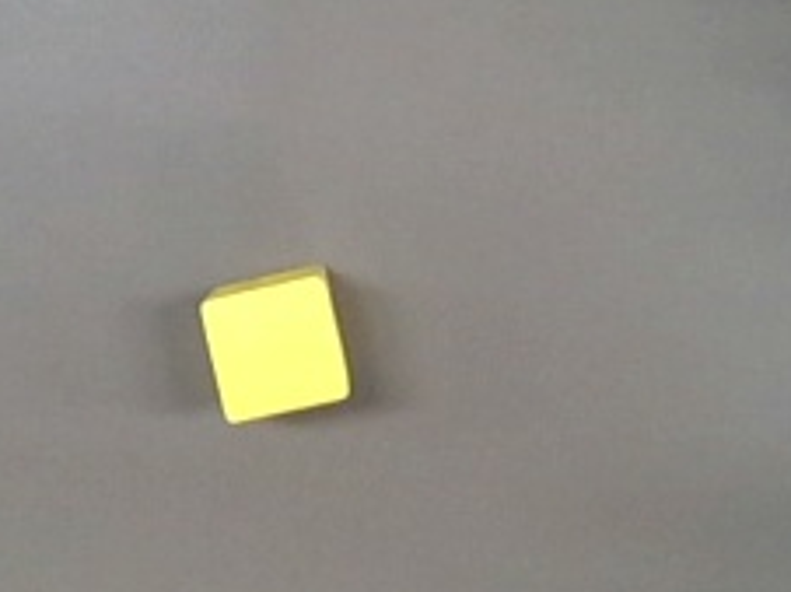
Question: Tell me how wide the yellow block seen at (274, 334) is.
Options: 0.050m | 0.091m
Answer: 0.050m

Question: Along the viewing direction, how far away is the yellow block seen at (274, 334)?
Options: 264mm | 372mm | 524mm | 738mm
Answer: 524mm

